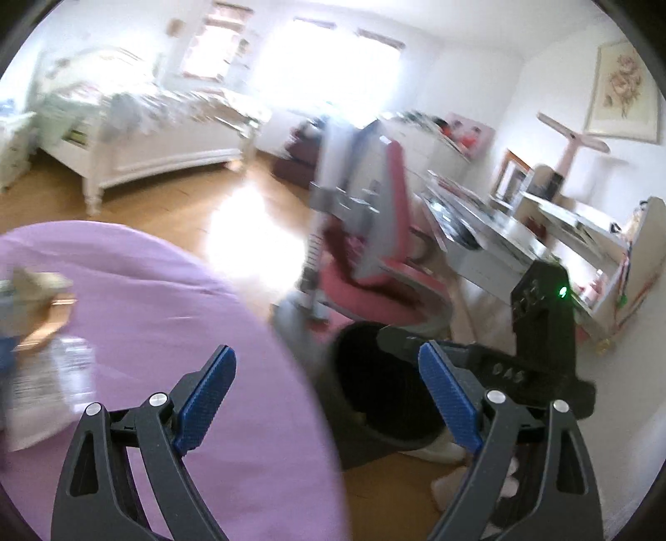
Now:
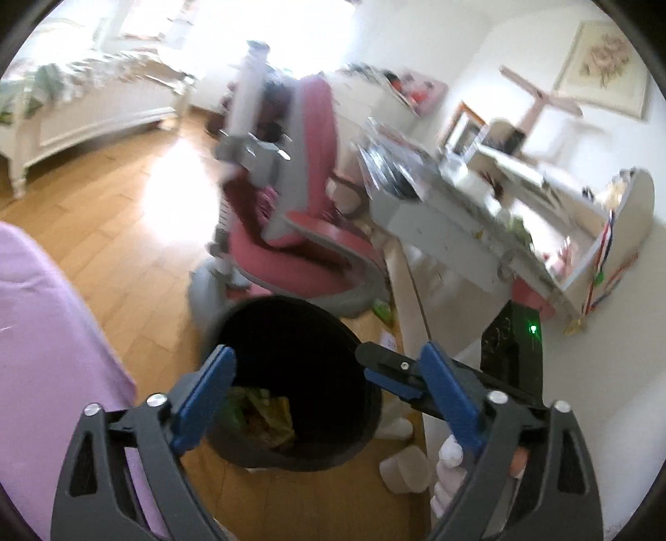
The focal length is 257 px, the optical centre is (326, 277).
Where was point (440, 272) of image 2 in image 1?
[493, 312]
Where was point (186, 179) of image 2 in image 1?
[259, 220]
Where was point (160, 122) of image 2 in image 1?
[228, 162]
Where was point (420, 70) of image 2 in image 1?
[467, 115]
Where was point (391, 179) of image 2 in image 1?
[458, 232]
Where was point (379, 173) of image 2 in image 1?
[448, 226]
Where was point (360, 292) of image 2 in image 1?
[433, 323]
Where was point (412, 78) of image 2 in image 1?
[460, 123]
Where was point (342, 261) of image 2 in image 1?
[415, 299]
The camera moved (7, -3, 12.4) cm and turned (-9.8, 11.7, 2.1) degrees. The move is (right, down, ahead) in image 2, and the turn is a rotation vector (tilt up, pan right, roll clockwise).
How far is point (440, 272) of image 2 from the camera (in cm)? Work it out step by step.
Match in image 1: (493, 312)
Lens distortion: too large to triangulate
Depth by eye: about 115.0 cm
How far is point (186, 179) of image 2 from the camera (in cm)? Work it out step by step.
Match in image 1: (259, 220)
Lens distortion: too large to triangulate
Depth by eye: about 139.7 cm
